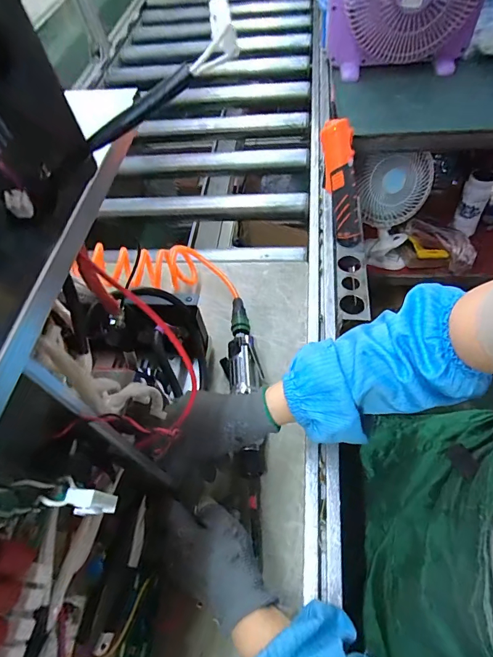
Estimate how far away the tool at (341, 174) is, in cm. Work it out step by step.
Edges: (336, 117), (348, 247)
Actual span parallel to the image plane ≈ 21.9 cm
Span in pixels = √((348 - 336)² + (247 - 117)²) = 131 px
Focal length ≈ 380 px
Distance from the camera = focal length · actual span / span in pixels = 380 · 21.9 / 131 = 63.5 cm
